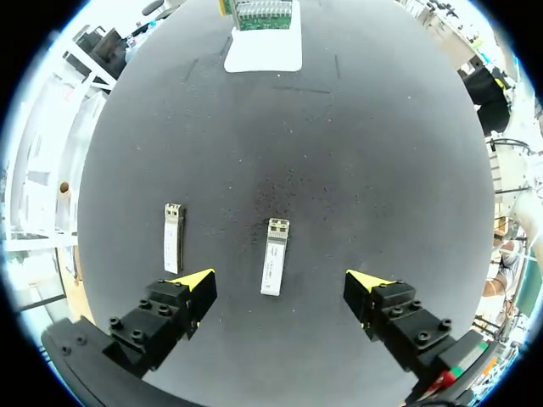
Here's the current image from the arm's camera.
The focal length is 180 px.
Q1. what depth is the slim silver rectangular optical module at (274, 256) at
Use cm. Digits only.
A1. 12.3

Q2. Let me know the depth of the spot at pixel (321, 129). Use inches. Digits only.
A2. 5.3

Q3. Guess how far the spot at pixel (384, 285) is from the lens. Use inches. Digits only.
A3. 2.8

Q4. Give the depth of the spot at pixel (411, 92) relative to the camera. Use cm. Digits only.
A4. 14.0

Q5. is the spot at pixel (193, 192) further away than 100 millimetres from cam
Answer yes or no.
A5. yes

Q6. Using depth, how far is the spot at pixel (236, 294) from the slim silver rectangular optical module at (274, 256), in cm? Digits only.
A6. 4.7

